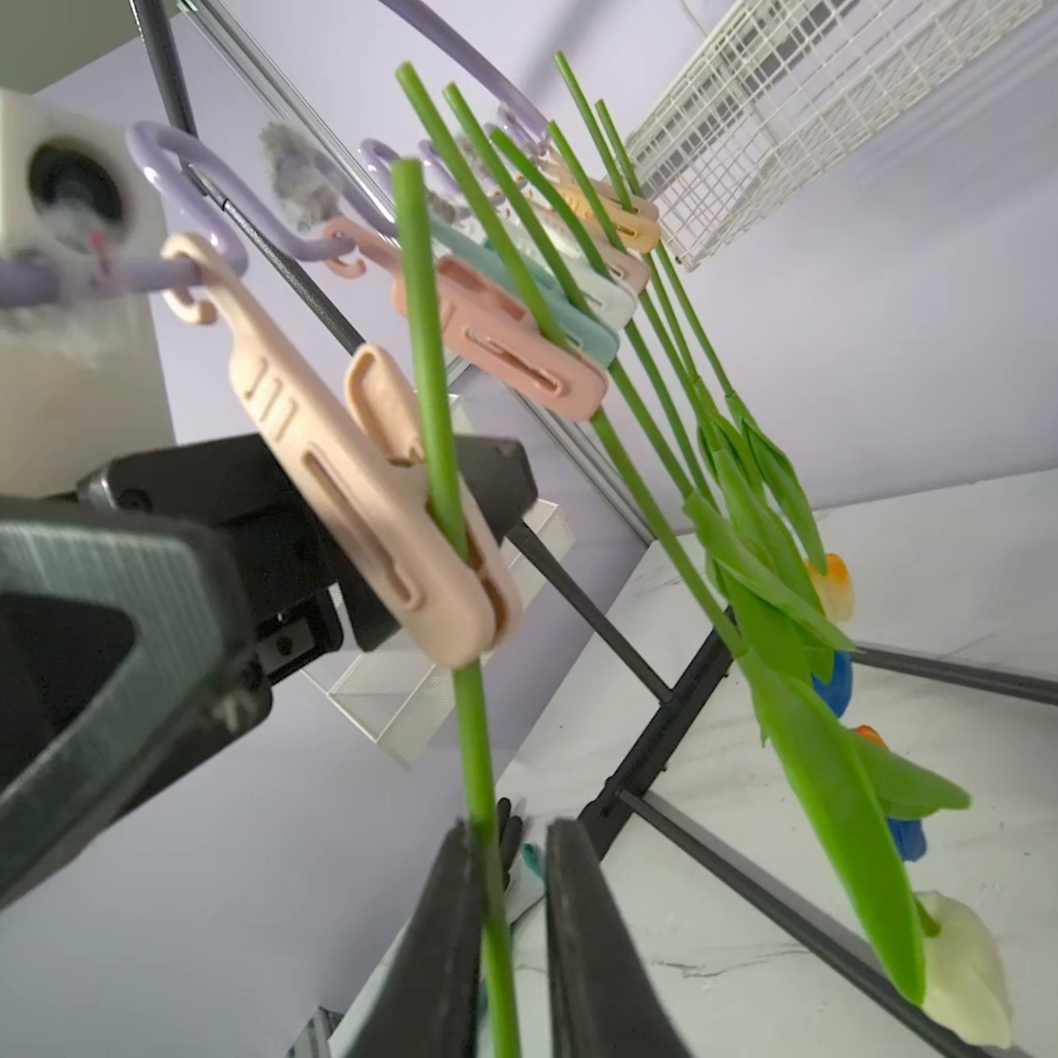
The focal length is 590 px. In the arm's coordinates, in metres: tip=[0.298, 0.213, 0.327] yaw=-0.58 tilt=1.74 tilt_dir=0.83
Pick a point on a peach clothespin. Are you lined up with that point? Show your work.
Peach clothespin: pixel (361, 494)
Spot straight below the gripper: (511, 855)
Error right in the picture ~ 0.020 m (measured parallel to the ground, though from here the point appears left of the landing spot)
Error up in the picture ~ 0.008 m
Picture right, in the arm's axes = (cos(yaw), sin(yaw)) = (cos(-0.58), sin(-0.58)) = (0.836, -0.548)
Picture up, in the arm's axes = (-sin(yaw), cos(yaw)) = (0.548, 0.836)
Move = error right * picture right + error up * picture up = 0.020 * (0.836, -0.548) + 0.008 * (0.548, 0.836) = (0.021, -0.004) m
Target = tip + move = (0.298, 0.213) + (0.021, -0.004) = (0.319, 0.209) m
Distance to move = sqrt(0.021**2 + (-0.004)**2) = 0.021 m
Lined up (within 0.02 m)? 0.021 >= 0.02, so no
